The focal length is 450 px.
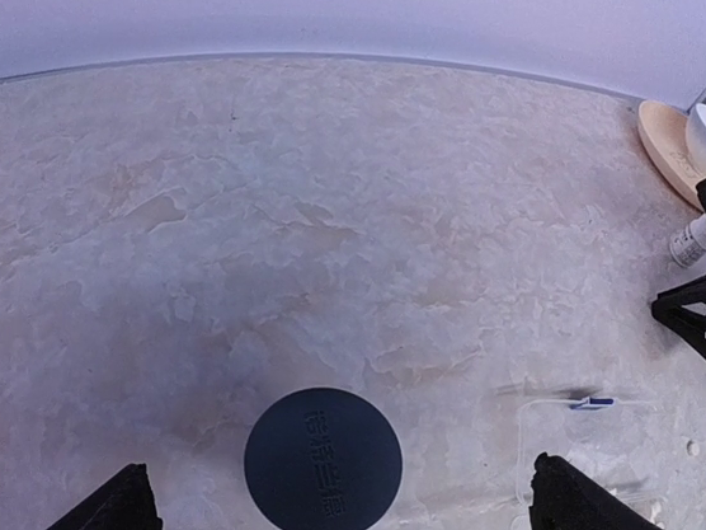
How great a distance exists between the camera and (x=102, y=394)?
224 millimetres

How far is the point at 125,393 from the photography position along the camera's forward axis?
228 millimetres

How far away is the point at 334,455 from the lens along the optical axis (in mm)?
133

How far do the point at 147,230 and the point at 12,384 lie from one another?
5.47 inches

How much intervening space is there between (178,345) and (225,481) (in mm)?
84

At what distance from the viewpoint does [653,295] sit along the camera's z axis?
34.5 centimetres

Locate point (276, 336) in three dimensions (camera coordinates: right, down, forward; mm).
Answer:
(-46, 43, 265)

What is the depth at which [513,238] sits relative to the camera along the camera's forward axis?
0.342 meters

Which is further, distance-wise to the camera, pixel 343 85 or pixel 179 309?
pixel 343 85

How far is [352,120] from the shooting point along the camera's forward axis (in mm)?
379

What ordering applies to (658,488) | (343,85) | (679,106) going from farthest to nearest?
(679,106)
(343,85)
(658,488)

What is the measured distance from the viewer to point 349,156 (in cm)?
35.4

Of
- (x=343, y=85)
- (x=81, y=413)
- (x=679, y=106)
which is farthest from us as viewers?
(x=679, y=106)

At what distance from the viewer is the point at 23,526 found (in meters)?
0.172

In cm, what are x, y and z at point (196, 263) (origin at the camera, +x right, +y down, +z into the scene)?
(-10.2, -0.1, 28.0)

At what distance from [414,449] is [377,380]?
47 millimetres

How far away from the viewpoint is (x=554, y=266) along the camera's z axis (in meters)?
0.336

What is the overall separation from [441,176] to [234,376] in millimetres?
229

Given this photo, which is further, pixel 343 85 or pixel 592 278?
pixel 343 85

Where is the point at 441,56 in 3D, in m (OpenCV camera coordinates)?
(0.108, -0.250, 0.495)

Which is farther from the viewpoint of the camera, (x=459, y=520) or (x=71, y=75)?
(x=71, y=75)

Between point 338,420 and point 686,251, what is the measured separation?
1.338 ft

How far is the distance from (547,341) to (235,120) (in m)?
0.302
